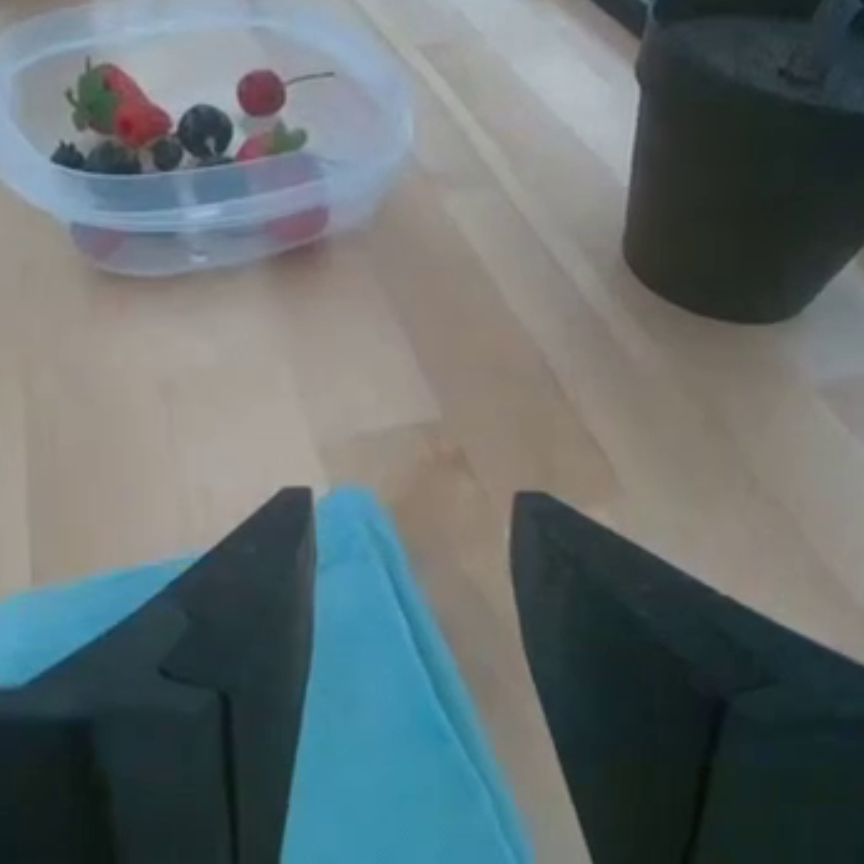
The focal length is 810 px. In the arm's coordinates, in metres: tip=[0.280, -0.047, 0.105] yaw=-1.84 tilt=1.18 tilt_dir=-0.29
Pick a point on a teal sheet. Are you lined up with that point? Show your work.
Teal sheet: at (377, 715)
Spot straight below the gripper: (376, 814)
Offset right in the picture ≈ 0.000 m
Offset up in the picture ≈ 0.022 m
Picture right, in the arm's axes = (cos(yaw), sin(yaw)) = (cos(-1.84), sin(-1.84)) = (-0.266, -0.964)
Picture up, in the arm's axes = (-sin(yaw), cos(yaw)) = (0.964, -0.266)
Move = offset right * picture right + offset up * picture up = 0.000 * (-0.266, -0.964) + 0.022 * (0.964, -0.266) = (0.021, -0.006) m
Target = tip + move = (0.280, -0.047) + (0.021, -0.006) = (0.301, -0.053) m
Distance to move = sqrt(0.021^2 + (-0.006)^2) = 0.022 m
Lined up (within 0.02 m)? 0.022 >= 0.02, so no
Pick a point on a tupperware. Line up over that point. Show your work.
Tupperware: at (197, 138)
Spot straight below the gripper: (376, 814)
Offset right in the picture ≈ -0.072 m
Offset up in the picture ≈ 0.282 m
Picture right, in the arm's axes = (cos(yaw), sin(yaw)) = (cos(-1.84), sin(-1.84)) = (-0.266, -0.964)
Picture up, in the arm's axes = (-sin(yaw), cos(yaw)) = (0.964, -0.266)
Move = offset right * picture right + offset up * picture up = -0.072 * (-0.266, -0.964) + 0.282 * (0.964, -0.266) = (0.291, -0.006) m
Target = tip + move = (0.280, -0.047) + (0.291, -0.006) = (0.571, -0.053) m
Distance to move = sqrt(0.291^2 + (-0.006)^2) = 0.291 m
Lined up before the move (within 0.02 m)? 0.291 >= 0.02, so no
